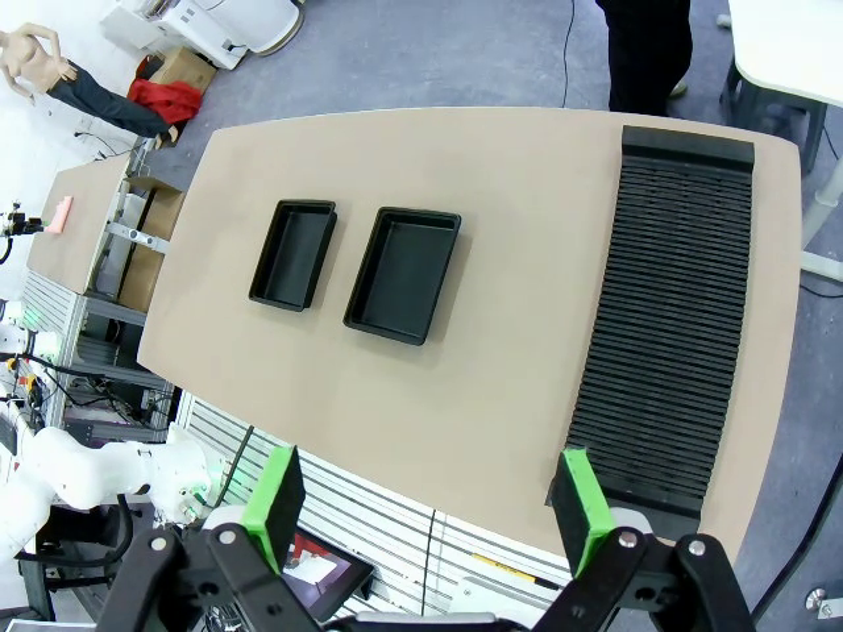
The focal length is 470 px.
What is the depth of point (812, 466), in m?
1.023
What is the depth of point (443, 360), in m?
0.639
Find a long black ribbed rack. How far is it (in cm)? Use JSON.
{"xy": [665, 339], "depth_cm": 49.3}
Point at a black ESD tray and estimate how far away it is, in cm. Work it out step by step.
Pixel: (297, 242)
Edges: (277, 306), (309, 200)
Apparent span = √((309 - 277)² + (306 - 200)²) = 111 px
Actual span ≈ 19.2 cm
Distance = focal length · actual span / apparent span = 470 · 19.2 / 111 = 81.3 cm
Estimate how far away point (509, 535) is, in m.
0.547
